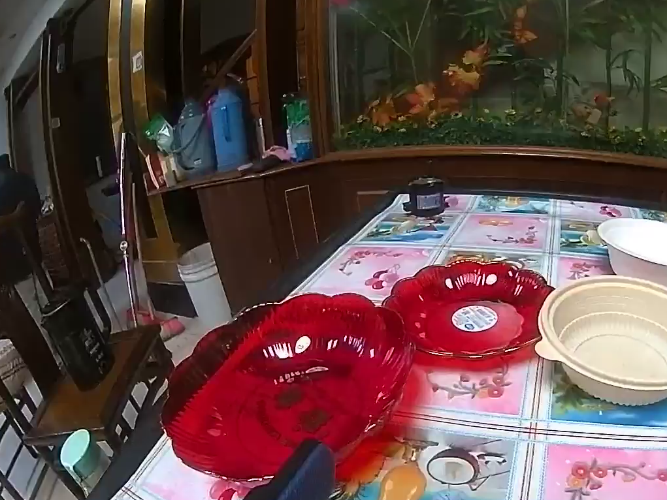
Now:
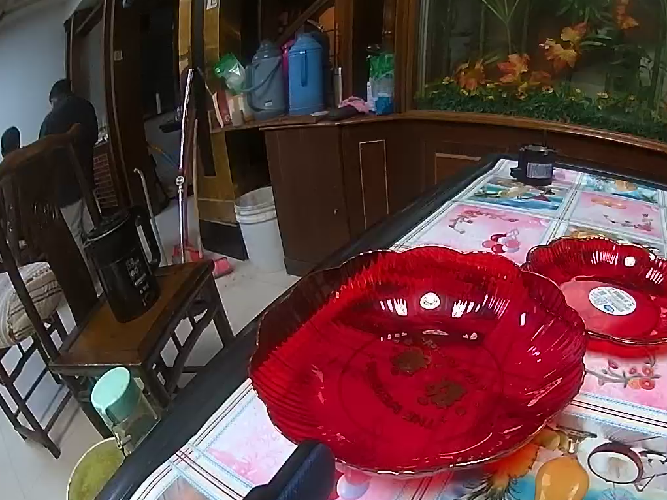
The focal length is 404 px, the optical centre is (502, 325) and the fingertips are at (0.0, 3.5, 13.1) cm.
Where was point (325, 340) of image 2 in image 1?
[227, 386]
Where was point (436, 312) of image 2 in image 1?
[306, 352]
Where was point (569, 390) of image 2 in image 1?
[390, 406]
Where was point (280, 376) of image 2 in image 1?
[191, 420]
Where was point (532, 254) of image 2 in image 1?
[397, 287]
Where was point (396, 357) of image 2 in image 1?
[279, 394]
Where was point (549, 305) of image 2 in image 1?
[399, 334]
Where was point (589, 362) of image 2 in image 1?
[441, 379]
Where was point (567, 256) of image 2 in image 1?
[431, 284]
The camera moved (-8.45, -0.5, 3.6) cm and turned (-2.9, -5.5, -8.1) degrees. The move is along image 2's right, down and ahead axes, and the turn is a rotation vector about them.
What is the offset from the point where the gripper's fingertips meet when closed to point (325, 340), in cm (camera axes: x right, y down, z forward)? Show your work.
Same point in image 1: (227, 386)
Lens distortion: too large to triangulate
Depth by eye: about 26.1 cm
Right of the camera: about -12.3 cm
Down from the camera: about 1.1 cm
Offset = (right, down, depth) - fingertips = (-12.3, 1.1, 26.1) - (0.0, 3.5, 13.1) = (-12.3, -2.4, 13.0) cm
Would the fingertips close on that exact spot? no
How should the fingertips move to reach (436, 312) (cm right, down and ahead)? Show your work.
Same point in image 1: (306, 352)
Lens distortion: too large to triangulate
Depth by eye: about 29.4 cm
Right of the camera = (x - centre x) * depth / focal length = (436 - 502) * 29.4 / 404 = -4.8 cm
Down from the camera = (y - centre y) * depth / focal length = (312 - 325) * 29.4 / 404 = -0.9 cm
Offset = (right, down, depth) - fingertips = (-4.8, -0.9, 29.4) - (0.0, 3.5, 13.1) = (-4.8, -4.4, 16.3) cm
Would the fingertips close on that exact spot? no
